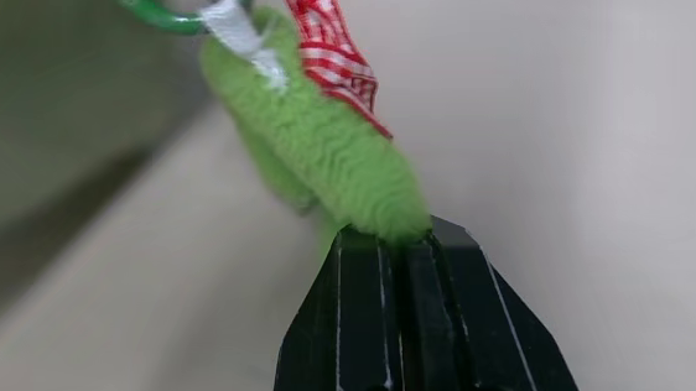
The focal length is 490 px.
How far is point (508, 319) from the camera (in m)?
0.06
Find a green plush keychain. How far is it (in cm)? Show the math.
Position in the image: (296, 85)
Edge pixels: (220, 99), (337, 5)
Apparent size = sqrt((337 - 220)^2 + (99 - 5)^2) = 150 px
Real size ≈ 3.0 cm
Depth = focal length * real size / apparent size = 490 * 3.0 / 150 = 9.8 cm
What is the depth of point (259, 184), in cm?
13.1
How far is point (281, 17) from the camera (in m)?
0.10
